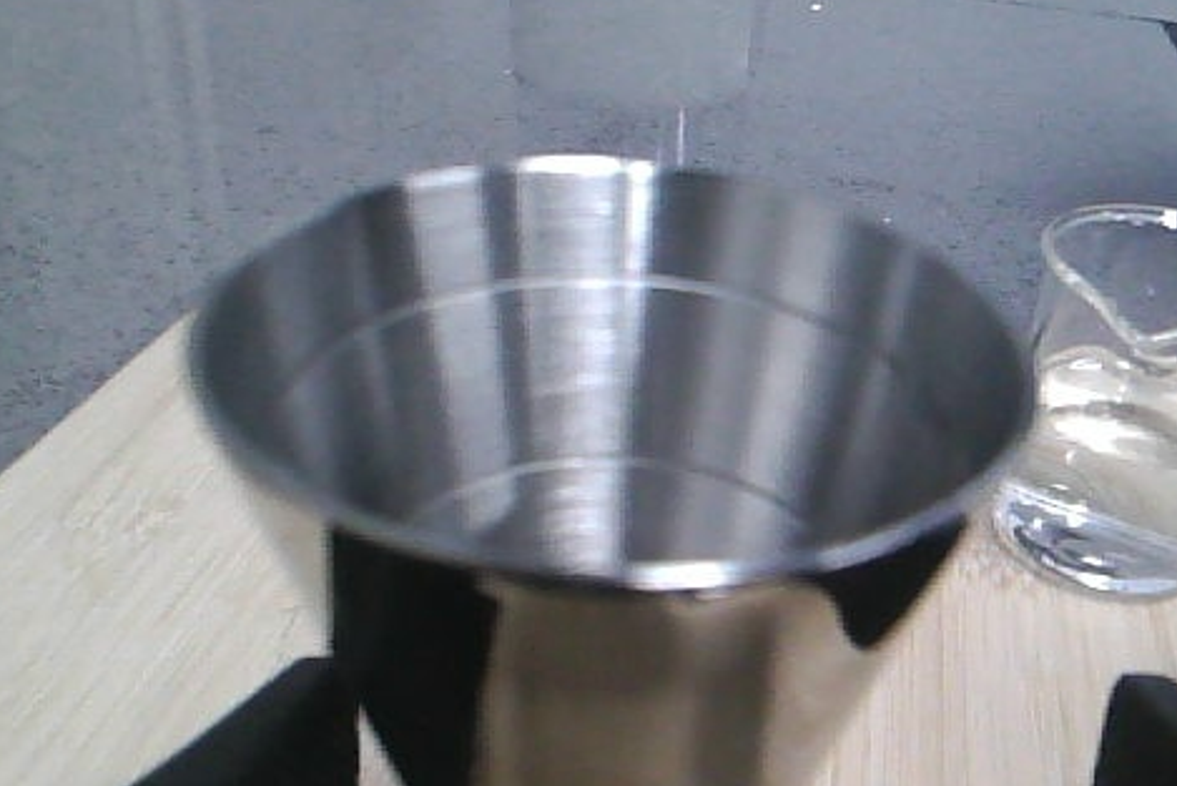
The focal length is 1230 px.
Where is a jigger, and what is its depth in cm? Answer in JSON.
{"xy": [616, 448], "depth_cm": 9.9}
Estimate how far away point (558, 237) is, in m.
0.093
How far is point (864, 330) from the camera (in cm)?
9.0
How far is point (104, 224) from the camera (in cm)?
36.3
